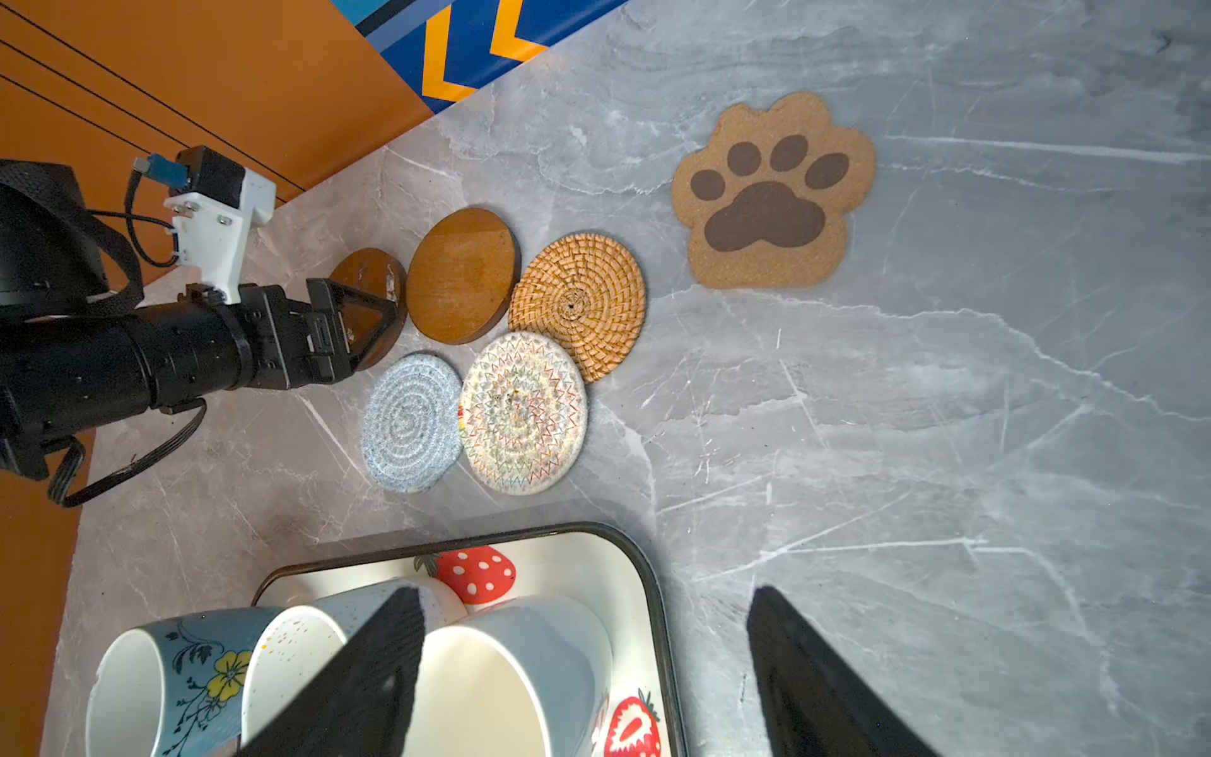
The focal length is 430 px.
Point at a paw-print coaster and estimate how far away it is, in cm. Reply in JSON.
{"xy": [773, 196], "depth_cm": 26.3}
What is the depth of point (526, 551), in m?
0.277
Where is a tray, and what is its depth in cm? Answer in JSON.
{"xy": [578, 568], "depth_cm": 26.4}
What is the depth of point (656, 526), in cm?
25.7
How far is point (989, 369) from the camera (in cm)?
21.0
